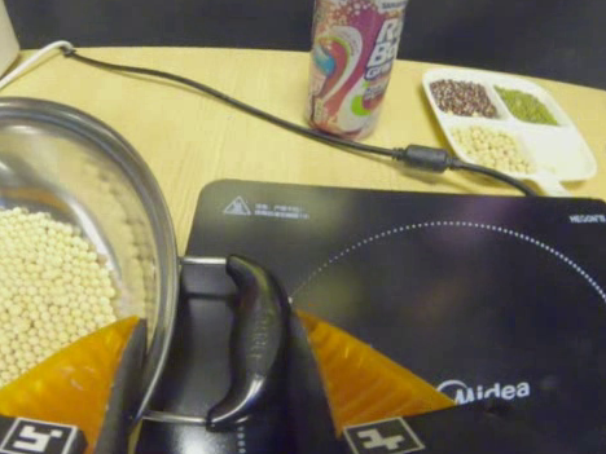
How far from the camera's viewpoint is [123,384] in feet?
0.333

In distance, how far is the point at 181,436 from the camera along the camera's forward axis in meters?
0.129

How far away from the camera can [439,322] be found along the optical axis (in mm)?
173

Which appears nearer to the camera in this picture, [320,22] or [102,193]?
[102,193]

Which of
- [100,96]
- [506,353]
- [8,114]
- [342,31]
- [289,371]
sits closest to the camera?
[289,371]

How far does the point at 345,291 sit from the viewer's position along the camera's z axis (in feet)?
0.593

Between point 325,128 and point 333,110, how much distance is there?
0.069 feet

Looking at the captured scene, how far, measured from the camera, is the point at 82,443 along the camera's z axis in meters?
0.070

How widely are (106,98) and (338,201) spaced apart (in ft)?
0.869

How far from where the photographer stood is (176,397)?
0.464ft

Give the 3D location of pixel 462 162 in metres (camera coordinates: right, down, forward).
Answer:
(0.124, -0.050, 0.298)

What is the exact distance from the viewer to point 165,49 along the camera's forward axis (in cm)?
41.1

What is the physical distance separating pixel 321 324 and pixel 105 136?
142 mm

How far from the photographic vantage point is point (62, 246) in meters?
0.205

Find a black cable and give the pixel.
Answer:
(282,119)

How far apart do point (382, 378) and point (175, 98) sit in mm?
329

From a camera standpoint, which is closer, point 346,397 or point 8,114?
point 346,397

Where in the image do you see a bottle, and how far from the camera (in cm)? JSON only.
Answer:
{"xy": [358, 29], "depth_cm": 24.7}

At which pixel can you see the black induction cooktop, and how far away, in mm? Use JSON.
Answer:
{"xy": [478, 294], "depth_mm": 183}

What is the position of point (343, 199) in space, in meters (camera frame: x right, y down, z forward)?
(0.021, -0.015, 0.216)
